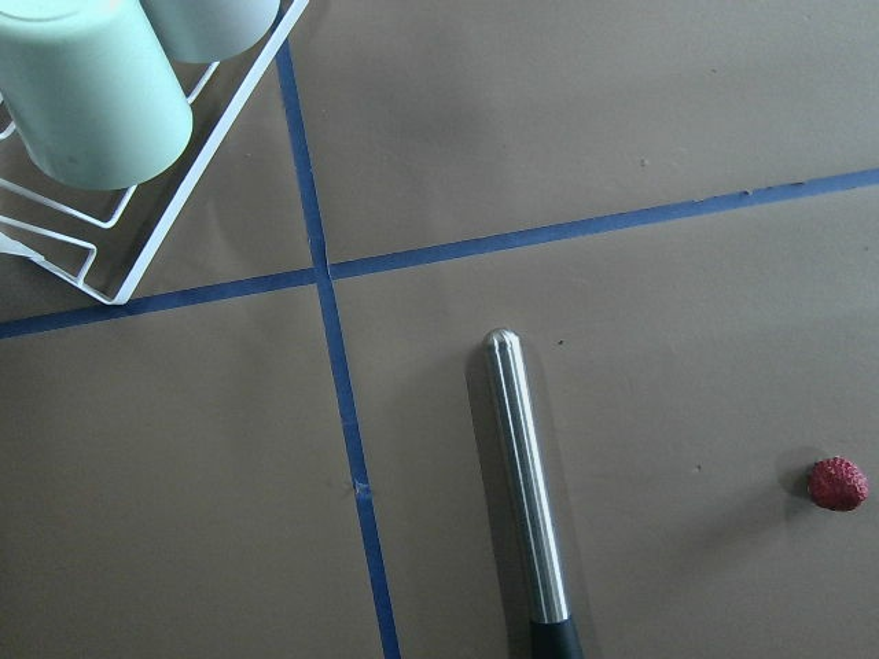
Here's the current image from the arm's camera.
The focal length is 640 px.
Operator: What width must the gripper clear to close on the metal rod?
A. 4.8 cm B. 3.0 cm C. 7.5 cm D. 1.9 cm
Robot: D
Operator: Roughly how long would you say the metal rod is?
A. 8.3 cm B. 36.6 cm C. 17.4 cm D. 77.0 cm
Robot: C
